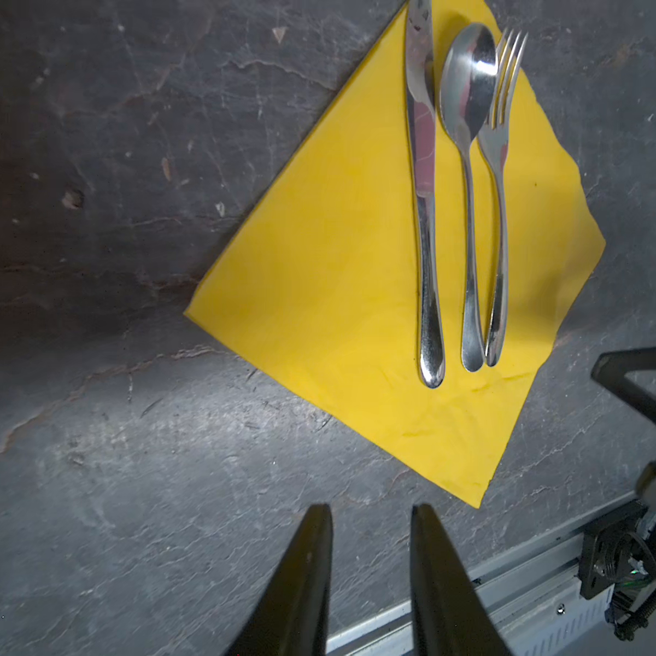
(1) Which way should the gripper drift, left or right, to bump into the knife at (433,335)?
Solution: right
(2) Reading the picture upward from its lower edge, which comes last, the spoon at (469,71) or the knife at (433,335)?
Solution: the spoon
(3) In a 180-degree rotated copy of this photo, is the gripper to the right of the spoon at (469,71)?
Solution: yes
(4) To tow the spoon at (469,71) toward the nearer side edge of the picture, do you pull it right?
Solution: yes
